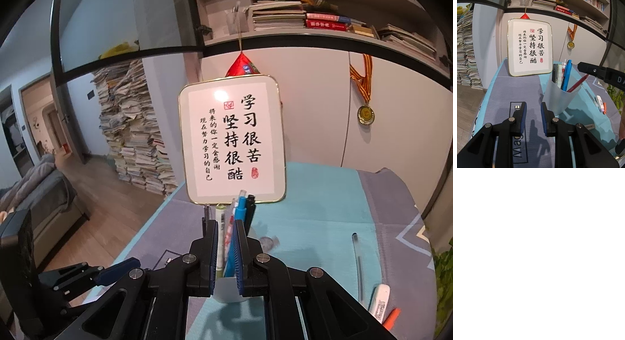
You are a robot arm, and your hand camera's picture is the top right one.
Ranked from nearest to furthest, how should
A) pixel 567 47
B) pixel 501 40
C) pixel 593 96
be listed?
pixel 593 96, pixel 501 40, pixel 567 47

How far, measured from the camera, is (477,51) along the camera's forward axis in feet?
1.529

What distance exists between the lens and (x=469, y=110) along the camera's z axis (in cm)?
55.2

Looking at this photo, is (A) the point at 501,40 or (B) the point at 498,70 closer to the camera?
(B) the point at 498,70

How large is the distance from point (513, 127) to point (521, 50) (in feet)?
0.892

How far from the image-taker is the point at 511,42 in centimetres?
24.8

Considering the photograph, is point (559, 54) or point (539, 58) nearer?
point (539, 58)

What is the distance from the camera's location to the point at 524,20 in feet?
0.794

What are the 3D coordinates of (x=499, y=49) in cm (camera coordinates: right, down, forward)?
(-34.5, -29.2, 55.2)

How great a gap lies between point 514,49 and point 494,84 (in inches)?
5.88

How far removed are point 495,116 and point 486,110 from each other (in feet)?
0.106

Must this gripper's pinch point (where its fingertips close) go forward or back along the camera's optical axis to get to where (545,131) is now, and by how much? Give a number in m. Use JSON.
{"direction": "back", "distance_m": 0.059}

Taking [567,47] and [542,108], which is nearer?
[542,108]

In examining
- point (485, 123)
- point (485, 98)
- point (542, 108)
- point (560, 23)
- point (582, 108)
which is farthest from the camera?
point (560, 23)

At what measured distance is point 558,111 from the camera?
0.191 metres

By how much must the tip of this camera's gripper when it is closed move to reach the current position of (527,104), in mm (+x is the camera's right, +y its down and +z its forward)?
(-26, 22, 85)

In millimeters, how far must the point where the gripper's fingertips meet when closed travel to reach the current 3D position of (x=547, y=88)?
62

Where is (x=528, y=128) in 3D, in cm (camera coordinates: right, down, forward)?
(-2.7, 10.4, 16.0)

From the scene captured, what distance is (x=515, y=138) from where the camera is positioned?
0.135 meters

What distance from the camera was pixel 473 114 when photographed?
1.787 feet

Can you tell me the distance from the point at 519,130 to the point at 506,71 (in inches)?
11.29

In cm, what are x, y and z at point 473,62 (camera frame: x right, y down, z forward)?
(-72.5, -23.3, 60.6)

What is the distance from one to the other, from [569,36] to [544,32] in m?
0.382

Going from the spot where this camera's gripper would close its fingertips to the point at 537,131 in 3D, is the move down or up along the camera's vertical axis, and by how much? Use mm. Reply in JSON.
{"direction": "down", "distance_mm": 75}

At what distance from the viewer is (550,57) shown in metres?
0.338

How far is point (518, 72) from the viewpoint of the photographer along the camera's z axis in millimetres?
292

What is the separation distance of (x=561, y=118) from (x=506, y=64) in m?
0.326
